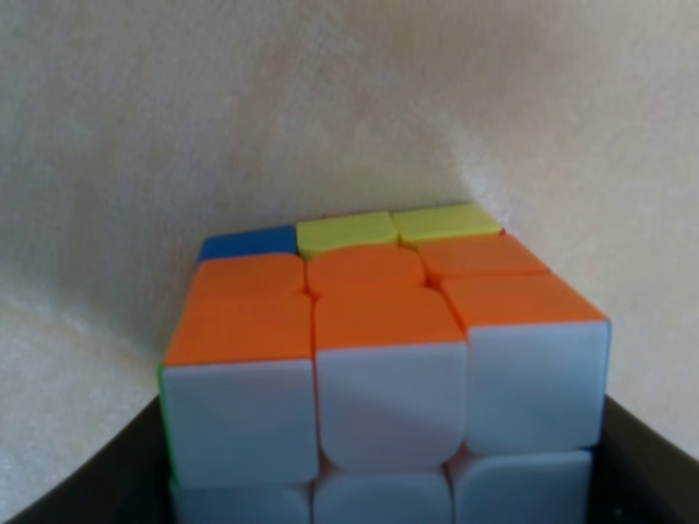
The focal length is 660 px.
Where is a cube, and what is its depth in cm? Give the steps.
Location: (537, 337)
Edge pixels: (524, 277), (536, 452)
Span in pixels = sqrt((536 - 524)**2 + (452 - 277)**2) = 175 px
Actual span ~ 2.2 cm
Depth = focal length * actual span / span in pixels = 660 * 2.2 / 175 = 8.3 cm
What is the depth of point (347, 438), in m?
0.08
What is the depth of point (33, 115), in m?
0.12
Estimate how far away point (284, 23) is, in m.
0.12
